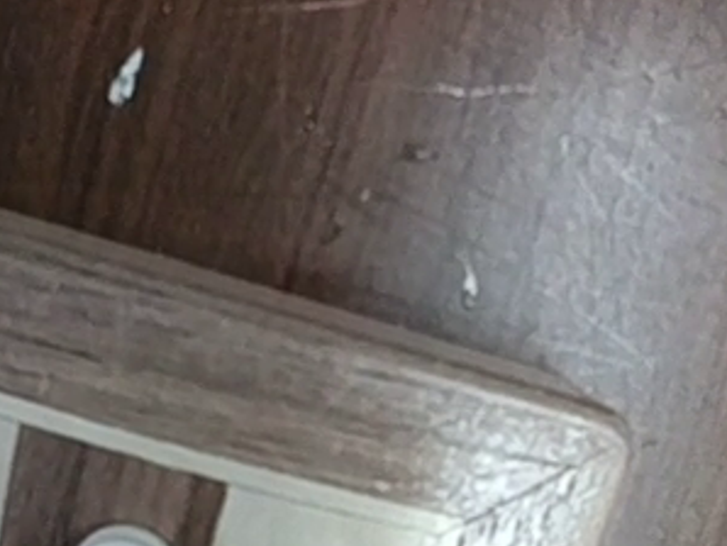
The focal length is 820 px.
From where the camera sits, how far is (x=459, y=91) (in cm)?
12.9

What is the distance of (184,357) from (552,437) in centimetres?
5.1

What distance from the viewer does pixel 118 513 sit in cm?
10.5

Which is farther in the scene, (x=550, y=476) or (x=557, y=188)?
(x=557, y=188)

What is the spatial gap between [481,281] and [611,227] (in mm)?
24

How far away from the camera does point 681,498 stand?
0.140 m

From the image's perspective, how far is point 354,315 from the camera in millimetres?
123

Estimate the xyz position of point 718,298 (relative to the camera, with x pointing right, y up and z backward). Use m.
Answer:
(0.063, -0.004, -0.137)

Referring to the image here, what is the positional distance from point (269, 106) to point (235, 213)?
18 millimetres

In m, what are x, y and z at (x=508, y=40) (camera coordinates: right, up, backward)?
(0.024, 0.038, -0.129)

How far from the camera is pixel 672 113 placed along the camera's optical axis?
13.3 cm

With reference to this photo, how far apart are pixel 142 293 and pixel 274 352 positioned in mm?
19

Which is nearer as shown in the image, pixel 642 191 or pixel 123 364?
pixel 123 364

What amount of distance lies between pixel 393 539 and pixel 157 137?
70mm

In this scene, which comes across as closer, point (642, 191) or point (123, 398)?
point (123, 398)

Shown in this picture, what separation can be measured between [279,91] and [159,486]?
6.2 cm

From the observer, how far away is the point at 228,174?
0.127m

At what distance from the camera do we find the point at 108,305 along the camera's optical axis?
0.102m

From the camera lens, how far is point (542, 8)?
129 millimetres

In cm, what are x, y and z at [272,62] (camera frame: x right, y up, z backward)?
(-1.4, 3.3, -12.6)

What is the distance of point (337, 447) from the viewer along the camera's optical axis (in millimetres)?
107
